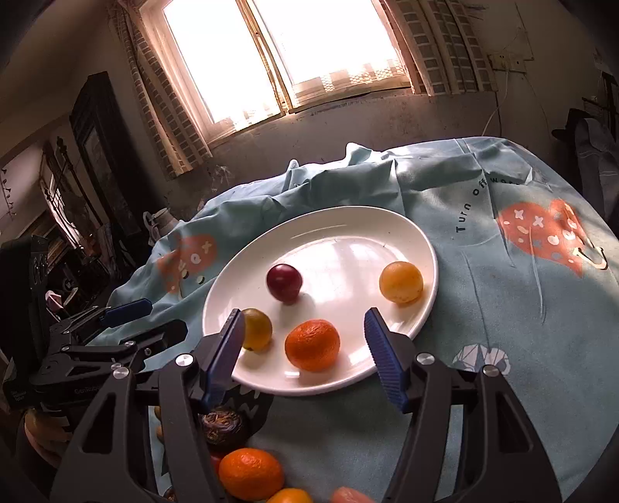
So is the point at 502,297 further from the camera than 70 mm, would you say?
yep
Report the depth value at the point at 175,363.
69 mm
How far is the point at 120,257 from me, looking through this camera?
1520 mm
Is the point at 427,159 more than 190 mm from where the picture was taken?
yep
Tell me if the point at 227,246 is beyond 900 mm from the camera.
nope
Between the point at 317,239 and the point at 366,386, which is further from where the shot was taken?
the point at 317,239
